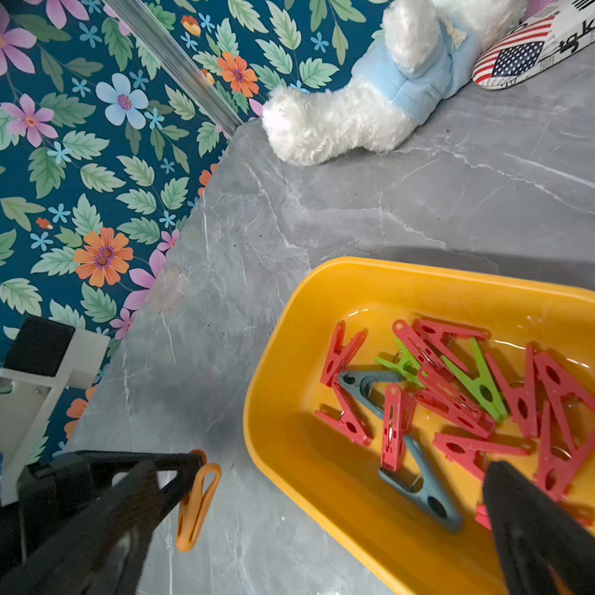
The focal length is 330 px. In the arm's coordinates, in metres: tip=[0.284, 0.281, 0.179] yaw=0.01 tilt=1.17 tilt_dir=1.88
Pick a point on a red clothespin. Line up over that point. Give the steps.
Red clothespin: at (399, 401)
Spot straight below the gripper: (462, 514)
Offset right in the image ≈ -0.024 m
Offset up in the image ≈ 0.064 m
Image right, in the arm's axes = (cos(yaw), sin(yaw)) = (cos(0.01), sin(0.01)) = (1.000, 0.010)
Image up, in the arm's axes = (-sin(yaw), cos(yaw)) = (-0.010, 1.000)
Move = offset right · image right + offset up · image up = -0.024 · (1.000, 0.010) + 0.064 · (-0.010, 1.000) = (-0.025, 0.064) m
Goal = tip + move = (0.284, 0.281) + (-0.025, 0.064) = (0.259, 0.345) m
Distance to move = √((-0.025)² + 0.064²) = 0.069 m
Lined up before moving (within 0.02 m)? 0.069 ≥ 0.02, so no
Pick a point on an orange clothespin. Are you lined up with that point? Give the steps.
Orange clothespin: at (195, 506)
Spot straight below the gripper: (462, 514)
Offset right in the image ≈ -0.151 m
Offset up in the image ≈ 0.004 m
Image right, in the arm's axes = (cos(yaw), sin(yaw)) = (cos(0.01), sin(0.01)) = (1.000, 0.010)
Image up, in the arm's axes = (-sin(yaw), cos(yaw)) = (-0.010, 1.000)
Move = offset right · image right + offset up · image up = -0.151 · (1.000, 0.010) + 0.004 · (-0.010, 1.000) = (-0.151, 0.002) m
Goal = tip + move = (0.284, 0.281) + (-0.151, 0.002) = (0.133, 0.283) m
Distance to move = √((-0.151)² + 0.002²) = 0.151 m
Lined up (within 0.02 m)? 0.151 ≥ 0.02, so no
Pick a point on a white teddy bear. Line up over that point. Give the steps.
White teddy bear: at (416, 67)
Spot straight below the gripper: (462, 514)
Offset right in the image ≈ 0.055 m (as if seen from straight overhead; perspective puts the point's pixel left of the landing spot)
Offset up in the image ≈ 0.312 m
Image right, in the arm's axes = (cos(yaw), sin(yaw)) = (cos(0.01), sin(0.01)) = (1.000, 0.010)
Image up, in the arm's axes = (-sin(yaw), cos(yaw)) = (-0.010, 1.000)
Move = offset right · image right + offset up · image up = 0.055 · (1.000, 0.010) + 0.312 · (-0.010, 1.000) = (0.052, 0.313) m
Goal = tip + move = (0.284, 0.281) + (0.052, 0.313) = (0.336, 0.594) m
Distance to move = √(0.052² + 0.313²) = 0.317 m
Lined up before moving (within 0.02 m)? 0.317 ≥ 0.02, so no
